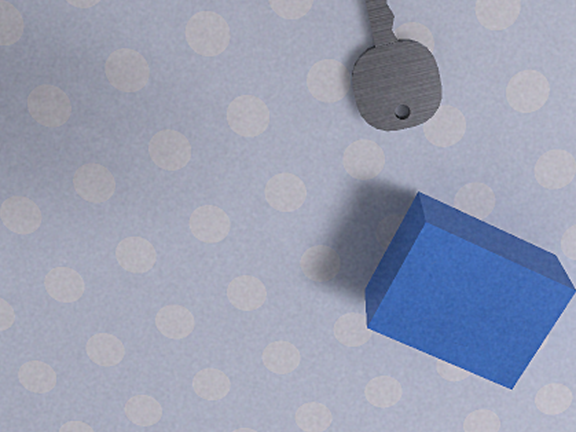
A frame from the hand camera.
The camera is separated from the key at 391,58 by 0.214 meters.
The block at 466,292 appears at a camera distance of 0.214 meters.
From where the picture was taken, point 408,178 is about 0.228 meters away.
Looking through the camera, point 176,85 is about 0.223 meters away.
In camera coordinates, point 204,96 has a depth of 0.224 meters.
